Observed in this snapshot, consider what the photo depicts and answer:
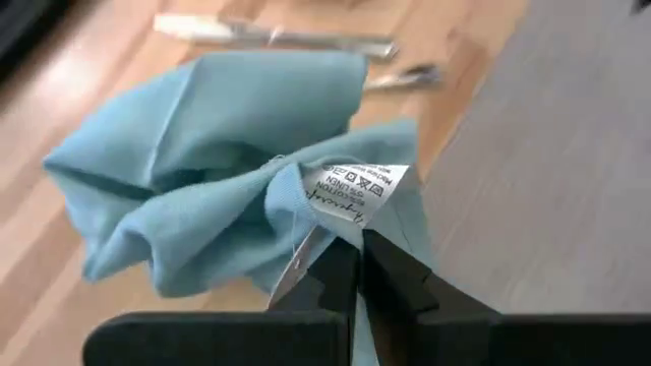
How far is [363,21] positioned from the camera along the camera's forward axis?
1.012ft

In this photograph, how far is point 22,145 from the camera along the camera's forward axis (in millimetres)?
272

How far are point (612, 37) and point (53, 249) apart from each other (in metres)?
0.543

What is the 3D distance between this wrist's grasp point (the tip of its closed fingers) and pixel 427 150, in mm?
205

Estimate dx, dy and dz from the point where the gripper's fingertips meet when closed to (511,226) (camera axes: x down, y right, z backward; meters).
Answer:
(0.016, 0.149, -0.176)

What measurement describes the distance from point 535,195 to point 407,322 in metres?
0.287

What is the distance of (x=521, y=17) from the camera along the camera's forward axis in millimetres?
321

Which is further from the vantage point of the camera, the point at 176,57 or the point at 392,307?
the point at 176,57

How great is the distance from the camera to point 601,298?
28.1cm

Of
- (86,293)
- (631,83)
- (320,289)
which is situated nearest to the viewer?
(320,289)

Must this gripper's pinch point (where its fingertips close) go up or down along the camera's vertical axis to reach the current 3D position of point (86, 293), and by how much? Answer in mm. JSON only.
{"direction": "down", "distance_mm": 65}

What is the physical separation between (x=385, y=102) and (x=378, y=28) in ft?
0.240

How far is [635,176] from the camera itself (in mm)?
301

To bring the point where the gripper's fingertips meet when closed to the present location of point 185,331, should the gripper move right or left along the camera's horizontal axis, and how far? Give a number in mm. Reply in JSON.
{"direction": "left", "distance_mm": 25}

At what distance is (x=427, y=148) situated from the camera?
0.292m

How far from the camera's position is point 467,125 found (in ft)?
0.977

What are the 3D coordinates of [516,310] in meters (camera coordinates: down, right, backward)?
(0.104, 0.158, -0.274)

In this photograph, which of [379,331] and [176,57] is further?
[176,57]

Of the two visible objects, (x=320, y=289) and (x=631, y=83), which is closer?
(x=320, y=289)

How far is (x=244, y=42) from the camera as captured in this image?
0.297m

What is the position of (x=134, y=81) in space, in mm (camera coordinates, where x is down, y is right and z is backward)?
(-92, -170, -286)

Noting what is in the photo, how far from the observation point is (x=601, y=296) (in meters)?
0.281

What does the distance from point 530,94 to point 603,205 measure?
12.1 cm

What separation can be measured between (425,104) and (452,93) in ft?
0.093

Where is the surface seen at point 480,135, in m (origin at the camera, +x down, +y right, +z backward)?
(-0.046, 0.138, -0.297)

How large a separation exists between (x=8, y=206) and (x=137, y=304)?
133 mm

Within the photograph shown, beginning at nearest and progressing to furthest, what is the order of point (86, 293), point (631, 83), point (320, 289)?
point (320, 289) < point (86, 293) < point (631, 83)
